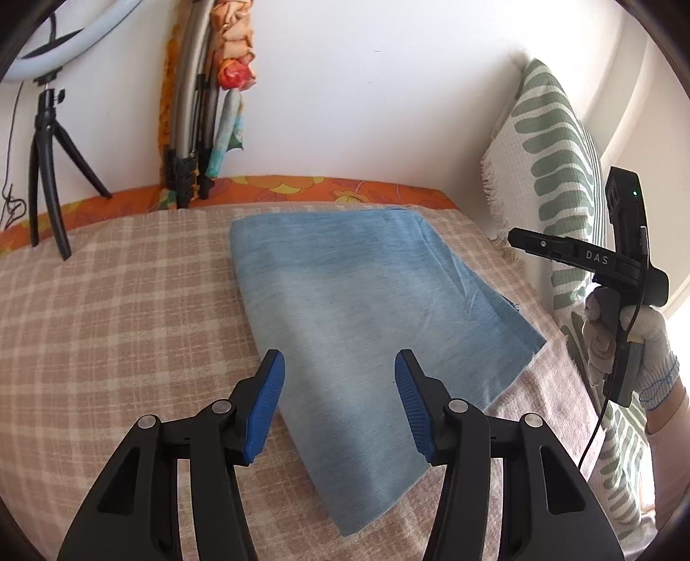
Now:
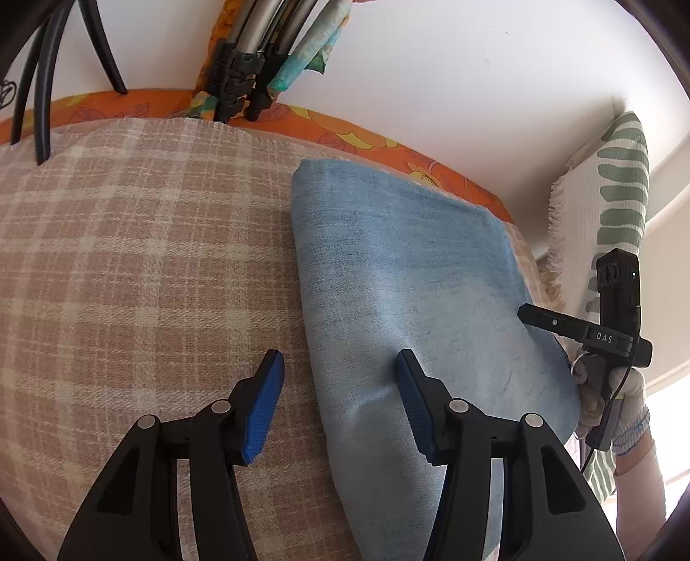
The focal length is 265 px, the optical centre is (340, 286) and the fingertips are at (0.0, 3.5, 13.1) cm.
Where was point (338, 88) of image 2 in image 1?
[260, 153]
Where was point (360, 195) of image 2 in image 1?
[268, 233]
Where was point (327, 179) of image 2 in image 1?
[245, 230]
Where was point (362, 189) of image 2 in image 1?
[269, 229]
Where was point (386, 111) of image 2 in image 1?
[304, 157]
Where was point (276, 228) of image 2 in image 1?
[229, 269]
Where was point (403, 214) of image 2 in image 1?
[304, 235]
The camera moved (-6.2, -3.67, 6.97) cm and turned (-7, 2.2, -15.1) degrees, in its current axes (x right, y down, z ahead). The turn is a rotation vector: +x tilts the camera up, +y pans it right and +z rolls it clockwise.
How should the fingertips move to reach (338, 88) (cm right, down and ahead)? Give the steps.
In image 1: (260, 153)
Lens distortion: too large to triangulate
Estimated depth ≈ 21.1 cm
Right of the camera ≈ -0.2 cm
Down from the camera ≈ -19.9 cm
Offset = (right, down, depth) − fingertips = (-0.2, -19.9, 21.1) − (0.0, 3.5, 13.1) = (-0.2, -23.4, 8.0) cm
Is that point where the fingertips would close? no
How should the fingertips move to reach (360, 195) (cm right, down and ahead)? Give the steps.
In image 1: (268, 233)
Lens distortion: small
Corrected for the turn = (268, 233) rotated by (7, -2.2, 15.1) degrees = (276, 179)
Shift in x = 276 − 360 = -84 px
Pixels from centre = 276 − 340 = -64 px
Depth = (focal length × move right − pixels from centre × move ahead) / shift = (265 × (-6.2) − (-64) × 6.97) / (-84) = (-1643 − (-446.08)) / (-84) = -1196.92 / (-84) = 14.2 cm
Right of the camera ≈ 1.1 cm
Down from the camera ≈ -5.1 cm
Offset = (right, down, depth) − fingertips = (1.1, -5.1, 14.2) − (0.0, 3.5, 13.1) = (1.1, -8.6, 1.1) cm
Is that point where the fingertips would close? no
